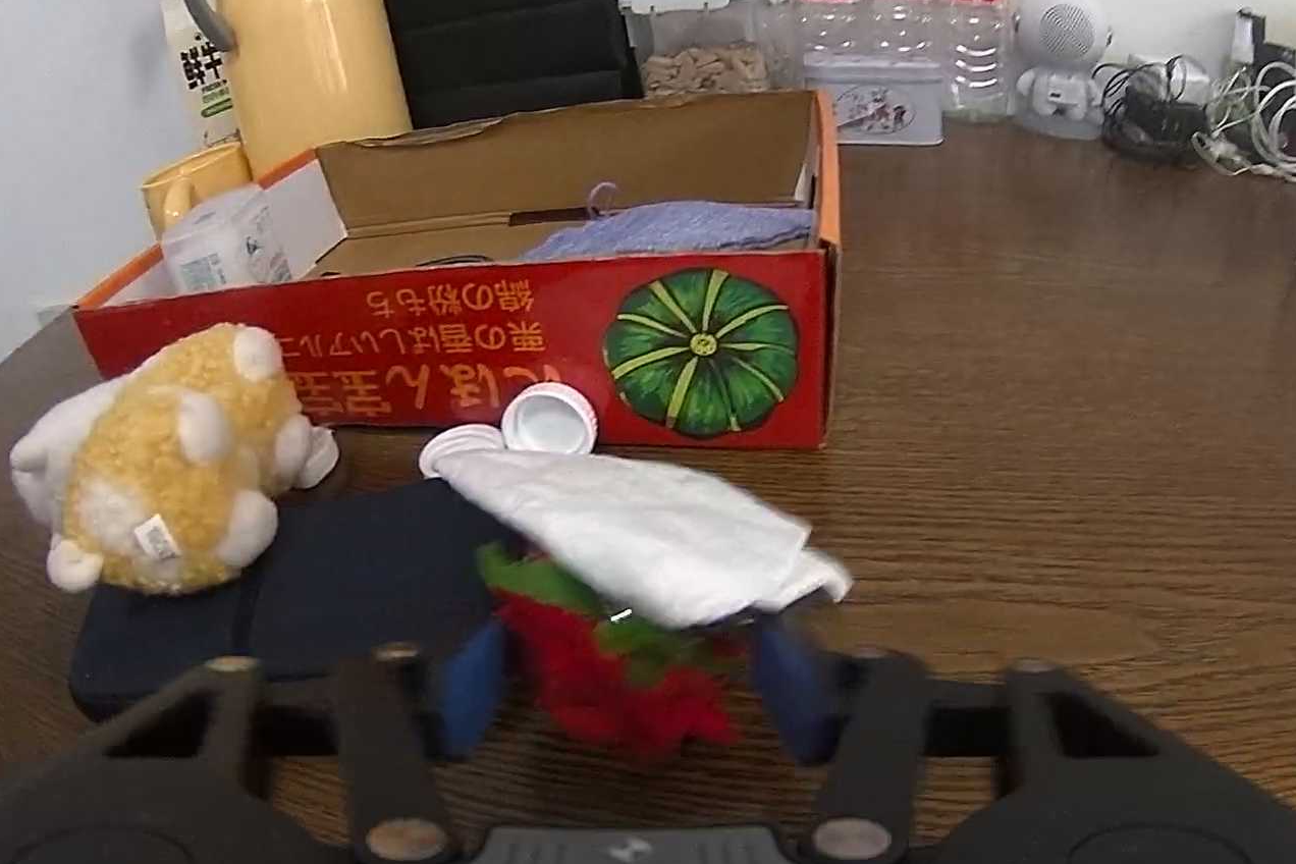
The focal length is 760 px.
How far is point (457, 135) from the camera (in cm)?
42.8
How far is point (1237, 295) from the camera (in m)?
0.292
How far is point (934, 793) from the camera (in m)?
0.135
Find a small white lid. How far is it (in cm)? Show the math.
Location: (549, 417)
Edges: (503, 414), (596, 421)
Span in the image = sqrt((596 - 503)^2 + (421 - 414)^2) = 93 px
Physical span: about 3.1 cm
Depth = focal length * physical span / span in the image = 760 * 3.1 / 93 = 25.3 cm
